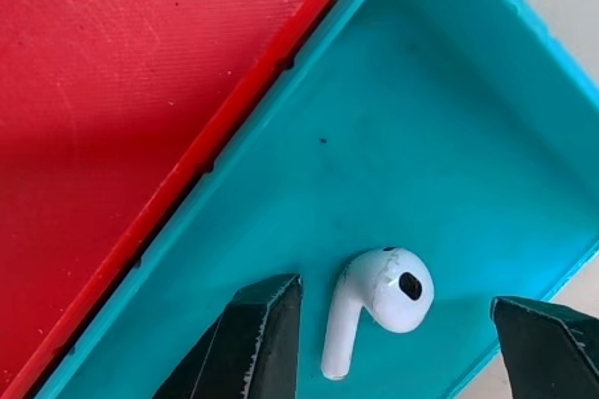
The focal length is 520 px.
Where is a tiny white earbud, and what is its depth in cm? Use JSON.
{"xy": [388, 280], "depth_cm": 9.7}
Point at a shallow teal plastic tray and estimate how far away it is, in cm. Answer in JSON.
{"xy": [431, 126], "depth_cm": 9.8}
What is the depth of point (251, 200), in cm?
9.6
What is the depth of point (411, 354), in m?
0.112
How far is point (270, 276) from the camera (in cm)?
10.2
